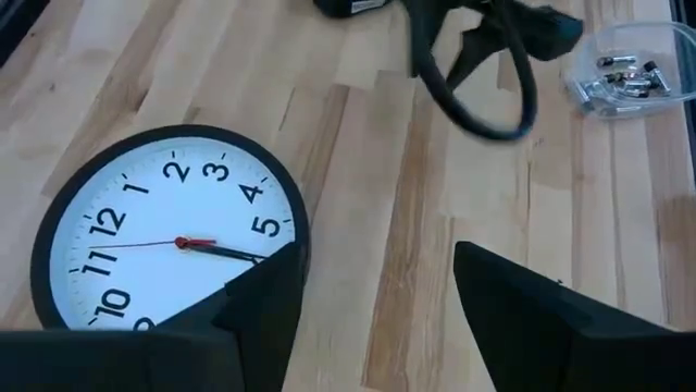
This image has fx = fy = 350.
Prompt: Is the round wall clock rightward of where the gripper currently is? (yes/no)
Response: no

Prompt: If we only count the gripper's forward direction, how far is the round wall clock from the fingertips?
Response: ~0.175 m

